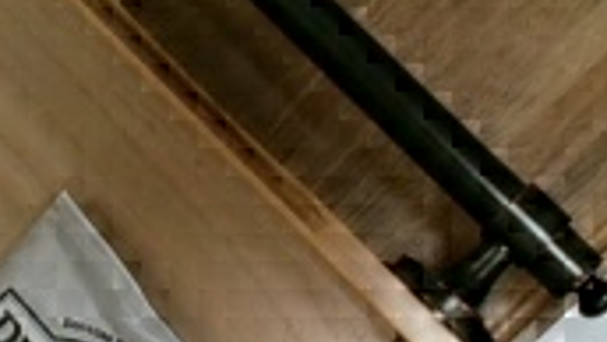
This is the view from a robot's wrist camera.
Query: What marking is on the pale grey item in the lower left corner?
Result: It has dark printed lettering and part of a dark outlined shape.
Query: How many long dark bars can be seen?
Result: Just one
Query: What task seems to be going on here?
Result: It looks like a drawer is being opened or closed, though the photo alone doesn't make it certain.
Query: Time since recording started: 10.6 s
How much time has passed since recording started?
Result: 10.6 s have passed since recording started.
Query: Measure how far the surface at 291,326 and the drawer seen at 75,128 are from each other. Roughly is fine. Don't use digits.
Result: One hundred twenty millimetres.
Query: depth from camera for the drawer seen at 75,128
Roughly is fine. Don't use digits.
Result: Four hundred forty-seven millimetres.
